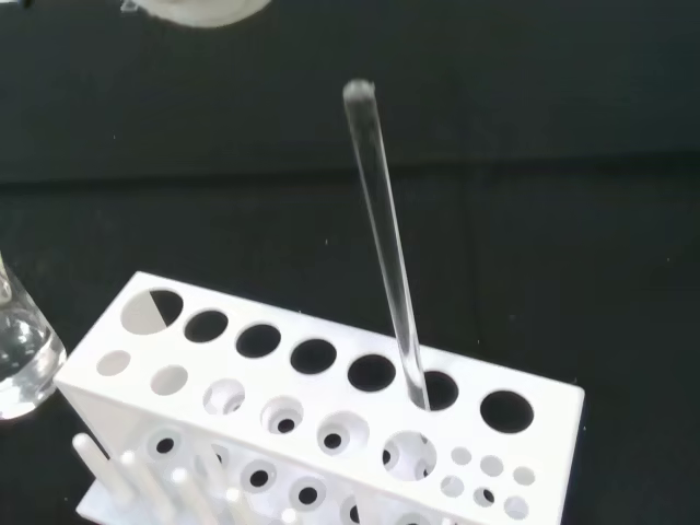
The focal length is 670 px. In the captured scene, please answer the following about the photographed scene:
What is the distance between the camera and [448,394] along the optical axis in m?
0.296

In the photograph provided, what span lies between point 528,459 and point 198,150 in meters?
0.399

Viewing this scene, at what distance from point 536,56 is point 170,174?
34.7 centimetres

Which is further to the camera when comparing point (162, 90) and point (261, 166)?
point (162, 90)

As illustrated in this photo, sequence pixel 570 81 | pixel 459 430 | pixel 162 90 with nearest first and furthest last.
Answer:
pixel 459 430 < pixel 570 81 < pixel 162 90

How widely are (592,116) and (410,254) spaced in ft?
0.700

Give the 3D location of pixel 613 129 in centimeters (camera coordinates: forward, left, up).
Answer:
(53.9, -20.8, 10.7)

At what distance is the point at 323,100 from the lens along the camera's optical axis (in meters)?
0.600

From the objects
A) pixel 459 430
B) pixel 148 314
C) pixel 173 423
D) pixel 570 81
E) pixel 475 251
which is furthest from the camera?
pixel 570 81

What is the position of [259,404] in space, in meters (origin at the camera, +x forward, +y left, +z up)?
(0.291, 0.041, -0.061)

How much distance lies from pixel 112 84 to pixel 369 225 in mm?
322

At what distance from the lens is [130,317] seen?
0.340 m

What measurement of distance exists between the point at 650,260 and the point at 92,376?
34.7cm

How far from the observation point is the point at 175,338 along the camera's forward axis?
319 mm

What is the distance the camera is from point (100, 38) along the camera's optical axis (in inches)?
27.84

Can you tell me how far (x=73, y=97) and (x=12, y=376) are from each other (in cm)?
34.3

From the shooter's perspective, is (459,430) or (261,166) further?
(261,166)

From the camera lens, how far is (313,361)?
12.46 inches

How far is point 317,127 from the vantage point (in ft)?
1.880

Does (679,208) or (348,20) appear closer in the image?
(679,208)

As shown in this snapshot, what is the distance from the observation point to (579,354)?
0.398 m

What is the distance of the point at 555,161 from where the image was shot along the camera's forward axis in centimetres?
51.8

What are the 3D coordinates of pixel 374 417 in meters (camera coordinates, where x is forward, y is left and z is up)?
(0.281, -0.009, -0.065)
